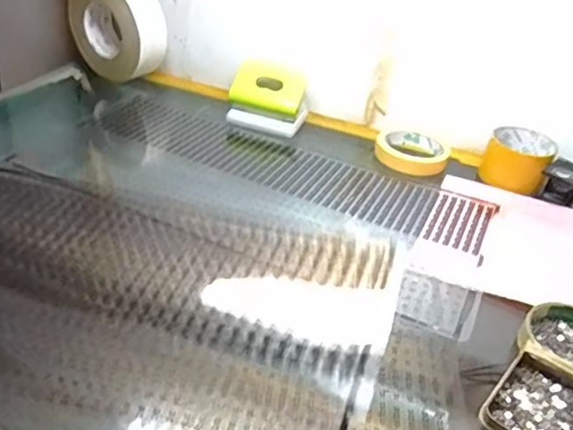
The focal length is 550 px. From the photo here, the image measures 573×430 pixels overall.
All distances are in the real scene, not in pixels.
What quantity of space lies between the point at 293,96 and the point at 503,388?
0.440m

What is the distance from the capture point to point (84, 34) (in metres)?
0.735

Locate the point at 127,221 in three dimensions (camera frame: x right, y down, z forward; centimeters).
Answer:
(-17.0, 0.8, 59.0)

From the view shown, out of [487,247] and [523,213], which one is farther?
[523,213]

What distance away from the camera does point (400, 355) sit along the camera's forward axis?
1.397ft

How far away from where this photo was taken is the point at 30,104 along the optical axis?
768 millimetres

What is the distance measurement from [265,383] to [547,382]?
217 mm

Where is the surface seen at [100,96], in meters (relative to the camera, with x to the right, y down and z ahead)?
(-0.262, -0.166, 0.793)

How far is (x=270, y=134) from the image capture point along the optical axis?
0.722 m

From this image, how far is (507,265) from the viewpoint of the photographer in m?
0.532

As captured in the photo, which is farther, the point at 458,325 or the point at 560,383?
the point at 458,325

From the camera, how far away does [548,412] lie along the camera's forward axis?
388 mm

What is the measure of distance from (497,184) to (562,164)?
0.074 m

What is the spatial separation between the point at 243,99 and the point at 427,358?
0.418m

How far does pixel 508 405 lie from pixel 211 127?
1.655ft

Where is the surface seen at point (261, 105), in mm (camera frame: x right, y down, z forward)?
(-31, -139, 712)

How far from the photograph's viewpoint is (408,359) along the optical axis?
1.388ft

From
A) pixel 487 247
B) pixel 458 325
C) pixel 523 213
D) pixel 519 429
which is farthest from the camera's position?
pixel 523 213

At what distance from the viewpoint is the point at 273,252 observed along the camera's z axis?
561 millimetres

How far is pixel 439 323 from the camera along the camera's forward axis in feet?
1.504

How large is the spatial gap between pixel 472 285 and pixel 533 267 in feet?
0.255

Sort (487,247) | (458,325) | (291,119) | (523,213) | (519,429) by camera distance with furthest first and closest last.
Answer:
(291,119), (523,213), (487,247), (458,325), (519,429)
